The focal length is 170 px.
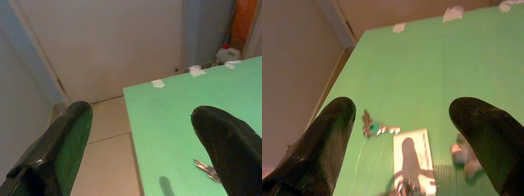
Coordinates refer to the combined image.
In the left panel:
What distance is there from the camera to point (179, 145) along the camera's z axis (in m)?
0.349

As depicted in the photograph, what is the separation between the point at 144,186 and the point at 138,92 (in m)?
0.284

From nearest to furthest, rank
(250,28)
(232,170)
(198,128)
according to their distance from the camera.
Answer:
(232,170) < (198,128) < (250,28)

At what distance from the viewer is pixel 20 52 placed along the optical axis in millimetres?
898

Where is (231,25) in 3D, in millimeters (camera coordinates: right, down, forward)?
(611, -455, 1019)

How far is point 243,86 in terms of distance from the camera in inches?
18.05

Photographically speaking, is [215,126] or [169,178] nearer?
[215,126]

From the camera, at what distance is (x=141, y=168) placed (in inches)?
12.78

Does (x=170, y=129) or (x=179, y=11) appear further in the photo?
(x=179, y=11)

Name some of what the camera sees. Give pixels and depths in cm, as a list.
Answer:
- keys [206, 168]: 30.1 cm

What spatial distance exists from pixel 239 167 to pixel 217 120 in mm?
21

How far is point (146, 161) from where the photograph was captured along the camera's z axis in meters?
0.334

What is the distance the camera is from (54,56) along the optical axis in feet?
3.076

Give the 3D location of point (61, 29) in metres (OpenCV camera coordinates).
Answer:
(-0.374, -0.364, 0.868)

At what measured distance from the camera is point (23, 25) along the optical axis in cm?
82.9

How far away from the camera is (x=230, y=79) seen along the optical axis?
49.2cm

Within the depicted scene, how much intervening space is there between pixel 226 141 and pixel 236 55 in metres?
1.117

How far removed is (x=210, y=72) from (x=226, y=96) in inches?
4.87
